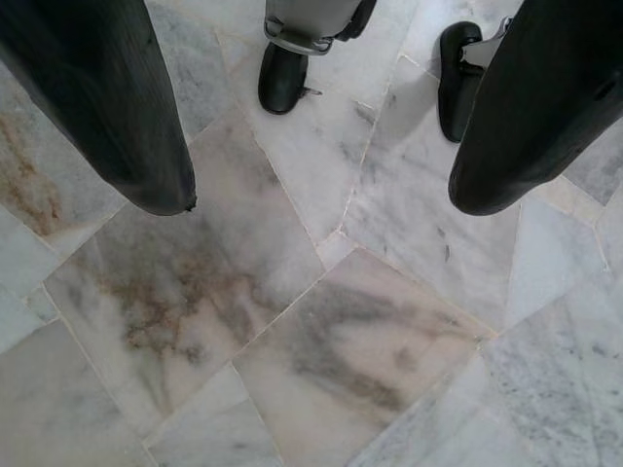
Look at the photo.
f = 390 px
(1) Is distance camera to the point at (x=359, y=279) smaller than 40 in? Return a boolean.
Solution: true
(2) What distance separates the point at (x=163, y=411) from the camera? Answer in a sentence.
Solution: It's roughly 28.4 in from the lens.
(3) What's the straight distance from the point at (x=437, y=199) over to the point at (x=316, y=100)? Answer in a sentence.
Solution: I'd say 10.5 in.
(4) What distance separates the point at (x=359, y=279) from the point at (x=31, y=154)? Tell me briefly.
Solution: Just about 21.8 in.
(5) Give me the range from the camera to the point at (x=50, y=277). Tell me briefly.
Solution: Approximately 26.7 in.
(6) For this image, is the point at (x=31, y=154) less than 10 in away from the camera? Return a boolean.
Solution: false
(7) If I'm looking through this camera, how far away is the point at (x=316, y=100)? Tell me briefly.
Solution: Roughly 26.5 in from the viewpoint.
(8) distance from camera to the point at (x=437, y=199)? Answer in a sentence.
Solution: It's roughly 28.8 in from the lens.
